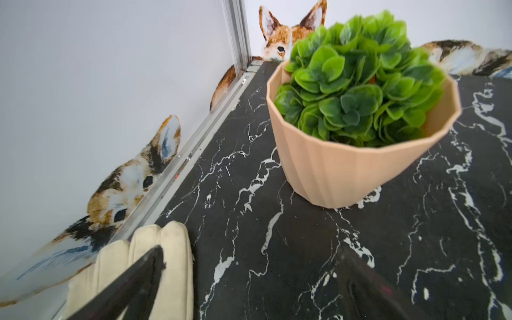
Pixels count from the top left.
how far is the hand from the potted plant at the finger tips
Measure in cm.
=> 12.6 cm
